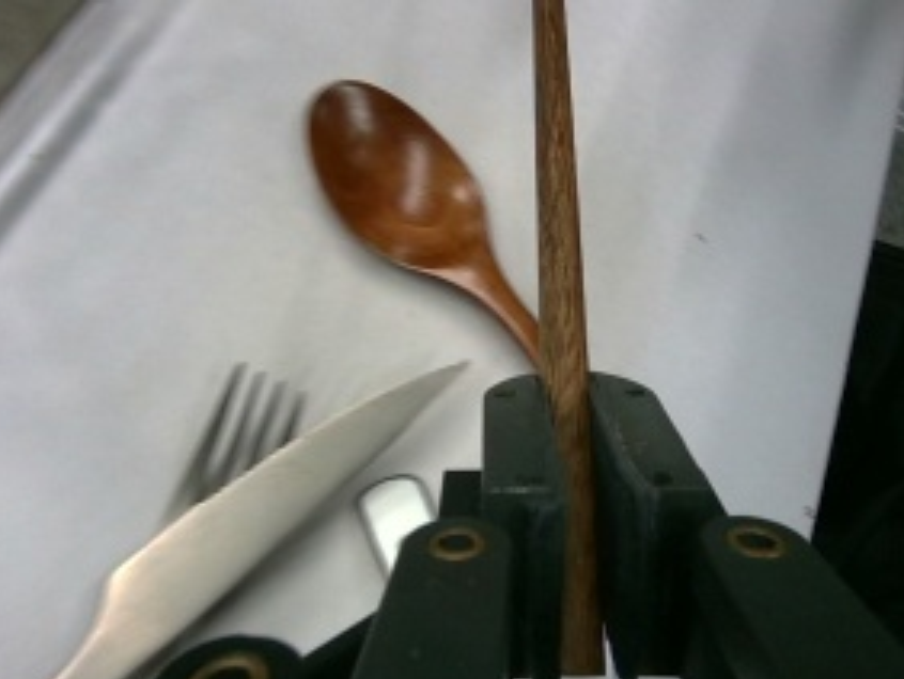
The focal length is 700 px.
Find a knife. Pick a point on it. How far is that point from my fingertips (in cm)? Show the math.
Where the fingertips would meet: at (565, 431), depth ≈ 11.4 cm
Knife: at (245, 530), depth ≈ 16.1 cm
Ahead = object depth − fingertip depth = 16.1 − 11.4 = 4.7 cm
Right of the fingertips ≈ -7.0 cm
Down from the fingertips ≈ 2.6 cm
Straight-line distance = √(ahead² + right² + down²) = √(4.7² + (-7.0)² + 2.6²) = 8.8 cm
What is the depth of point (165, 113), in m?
0.212
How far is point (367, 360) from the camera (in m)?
0.196
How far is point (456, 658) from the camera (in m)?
0.055
